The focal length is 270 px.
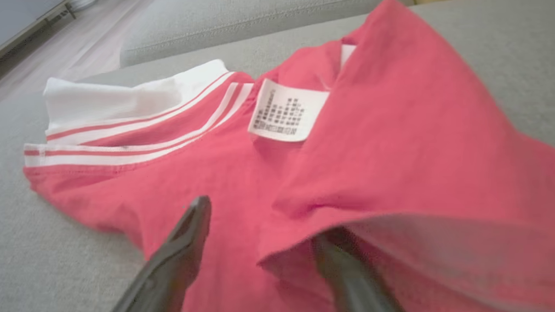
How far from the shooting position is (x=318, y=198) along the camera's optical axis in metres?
0.086

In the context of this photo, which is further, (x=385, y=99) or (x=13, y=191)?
(x=13, y=191)

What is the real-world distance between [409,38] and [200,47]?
43.7cm

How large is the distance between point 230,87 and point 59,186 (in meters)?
0.118

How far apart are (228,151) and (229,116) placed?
37 millimetres

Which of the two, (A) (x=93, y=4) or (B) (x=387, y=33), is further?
(A) (x=93, y=4)

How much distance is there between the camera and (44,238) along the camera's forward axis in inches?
5.87

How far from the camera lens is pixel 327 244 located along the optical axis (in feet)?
0.274

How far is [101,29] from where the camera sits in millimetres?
1973

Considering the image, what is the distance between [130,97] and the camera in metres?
0.193

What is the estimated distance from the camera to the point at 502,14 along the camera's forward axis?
0.766 ft

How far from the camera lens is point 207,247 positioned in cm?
10.5

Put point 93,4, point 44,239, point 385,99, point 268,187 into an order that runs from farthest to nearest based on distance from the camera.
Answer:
point 93,4 → point 44,239 → point 268,187 → point 385,99

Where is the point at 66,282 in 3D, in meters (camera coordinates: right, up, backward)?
(-0.111, -0.066, -0.126)

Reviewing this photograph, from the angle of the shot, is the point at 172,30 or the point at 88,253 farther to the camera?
the point at 172,30

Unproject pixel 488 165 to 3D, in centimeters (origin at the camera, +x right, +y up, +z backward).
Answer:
(5.8, -0.3, -7.8)

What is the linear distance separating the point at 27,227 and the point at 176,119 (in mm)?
122

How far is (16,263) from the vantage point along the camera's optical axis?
0.141 m

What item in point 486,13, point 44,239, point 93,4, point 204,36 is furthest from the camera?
point 93,4

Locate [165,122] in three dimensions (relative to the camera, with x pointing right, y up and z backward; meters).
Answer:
(-0.078, 0.023, -0.185)

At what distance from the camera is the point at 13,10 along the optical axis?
189.9cm

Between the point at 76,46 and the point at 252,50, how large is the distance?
2.163 meters

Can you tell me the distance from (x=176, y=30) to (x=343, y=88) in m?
0.477
